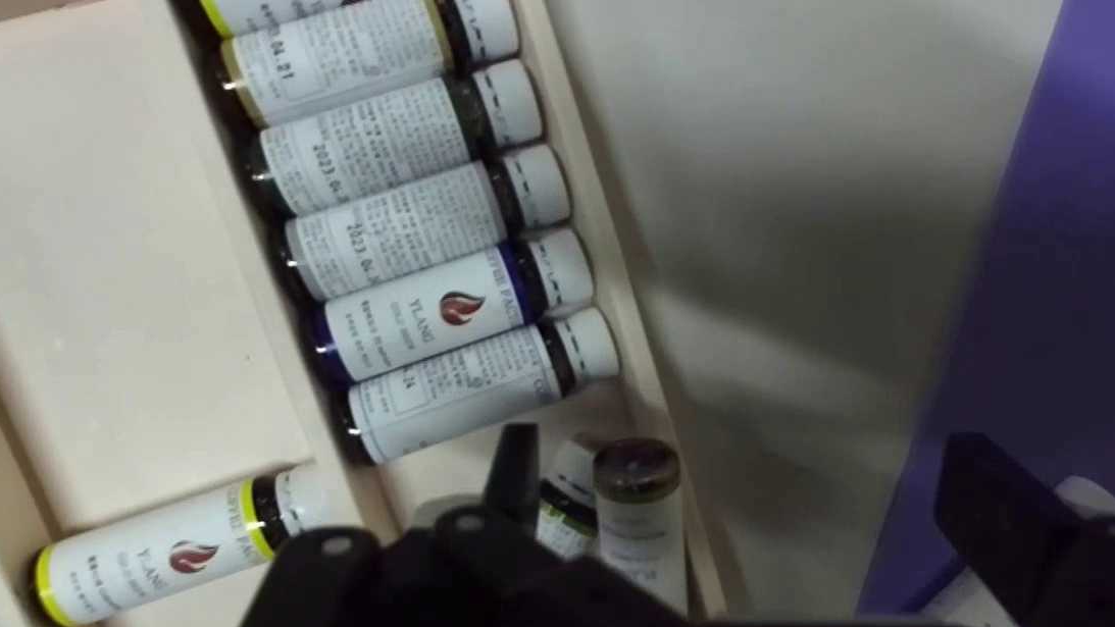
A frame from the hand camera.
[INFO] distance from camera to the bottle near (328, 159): 195 millimeters
